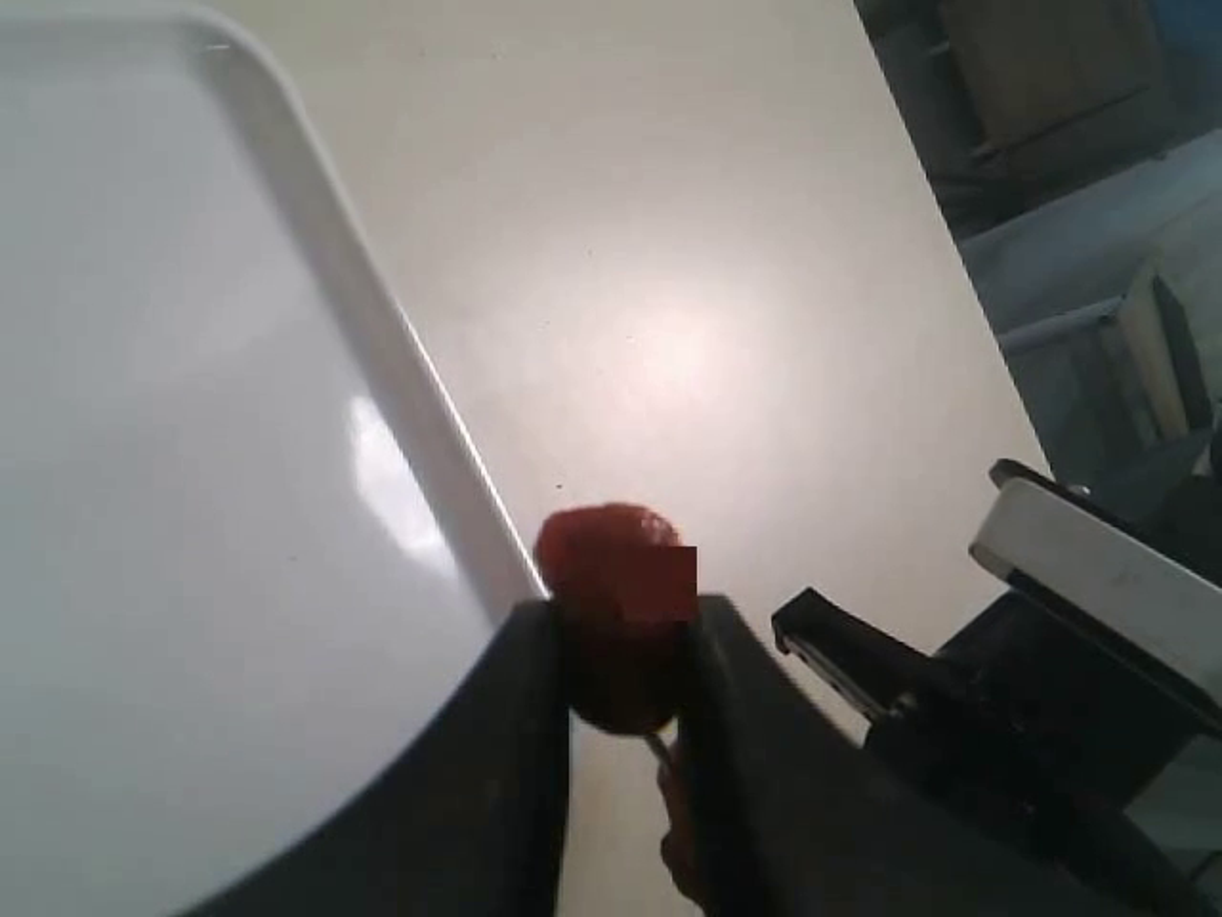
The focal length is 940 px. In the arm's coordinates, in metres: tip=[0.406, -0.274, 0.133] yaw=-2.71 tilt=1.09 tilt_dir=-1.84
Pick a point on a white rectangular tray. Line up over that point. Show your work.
White rectangular tray: pixel (252, 597)
Where the gripper would land: (620, 666)
Gap right in the picture ≈ 0.035 m, after correcting for the viewing angle (in raw pixels, the point is left of the landing spot)
Gap up in the picture ≈ 0.033 m
Picture right, in the arm's axes = (cos(yaw), sin(yaw)) = (cos(-2.71), sin(-2.71)) = (-0.908, -0.418)
Picture up, in the arm's axes = (-sin(yaw), cos(yaw)) = (0.418, -0.908)
Move = gap right × picture right + gap up × picture up = 0.035 × (-0.908, -0.418) + 0.033 × (0.418, -0.908) = (-0.018, -0.045) m
Goal = tip + move = (0.406, -0.274) + (-0.018, -0.045) = (0.388, -0.319) m
Distance to move = √((-0.018)² + (-0.045)²) = 0.048 m
Already lined up (within 0.02 m)? 0.048 ≥ 0.02, so no
